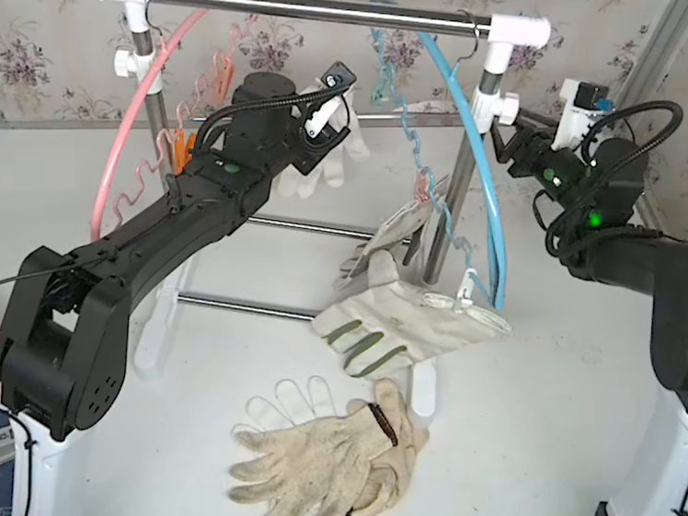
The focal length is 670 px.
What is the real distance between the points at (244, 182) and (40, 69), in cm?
66.6
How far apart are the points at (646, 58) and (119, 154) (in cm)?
95.1
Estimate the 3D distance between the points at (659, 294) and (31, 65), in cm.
102.8
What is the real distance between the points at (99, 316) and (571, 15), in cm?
95.8
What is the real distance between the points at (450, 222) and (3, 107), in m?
0.848
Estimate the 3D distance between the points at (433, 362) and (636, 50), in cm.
68.8
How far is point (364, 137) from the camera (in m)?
0.974
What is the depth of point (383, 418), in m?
0.864
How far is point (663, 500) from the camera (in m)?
0.610
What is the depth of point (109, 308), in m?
0.508
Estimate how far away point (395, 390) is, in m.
0.893
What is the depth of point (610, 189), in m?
0.753
